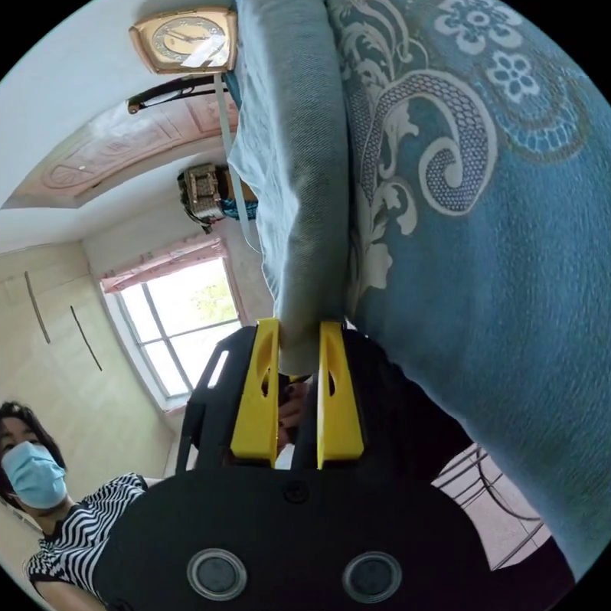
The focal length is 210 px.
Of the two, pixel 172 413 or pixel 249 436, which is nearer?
pixel 249 436

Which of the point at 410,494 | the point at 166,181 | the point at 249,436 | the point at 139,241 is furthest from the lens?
the point at 139,241

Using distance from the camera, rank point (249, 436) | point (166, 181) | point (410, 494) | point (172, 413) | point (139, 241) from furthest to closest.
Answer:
point (172, 413) → point (139, 241) → point (166, 181) → point (249, 436) → point (410, 494)

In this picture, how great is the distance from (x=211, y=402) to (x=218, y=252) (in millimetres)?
2777

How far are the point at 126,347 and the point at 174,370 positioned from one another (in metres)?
0.94

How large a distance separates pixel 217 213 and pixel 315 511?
2331 millimetres

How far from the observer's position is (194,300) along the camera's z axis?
9.529ft

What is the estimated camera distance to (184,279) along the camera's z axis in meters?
2.75

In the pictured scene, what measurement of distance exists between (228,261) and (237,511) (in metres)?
2.88

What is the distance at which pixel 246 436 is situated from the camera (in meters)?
0.06

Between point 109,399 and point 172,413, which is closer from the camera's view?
point 109,399

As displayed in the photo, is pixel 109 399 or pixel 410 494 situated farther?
pixel 109 399

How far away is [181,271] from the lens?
106.02 inches

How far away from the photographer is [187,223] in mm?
2361

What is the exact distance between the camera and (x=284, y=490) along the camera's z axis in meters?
0.04

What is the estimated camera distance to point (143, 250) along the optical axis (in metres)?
2.34

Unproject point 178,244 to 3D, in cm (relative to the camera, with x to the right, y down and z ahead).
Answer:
(-158.8, -80.0, 239.0)

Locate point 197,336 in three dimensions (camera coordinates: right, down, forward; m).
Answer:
(-1.707, 0.464, 3.131)

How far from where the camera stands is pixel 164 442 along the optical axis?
2909 mm

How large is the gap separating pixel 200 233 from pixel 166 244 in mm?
486

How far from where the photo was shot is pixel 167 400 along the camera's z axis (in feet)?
10.80

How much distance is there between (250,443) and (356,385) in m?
0.04

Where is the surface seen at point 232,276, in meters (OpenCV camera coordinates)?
(-0.967, -0.393, 2.758)
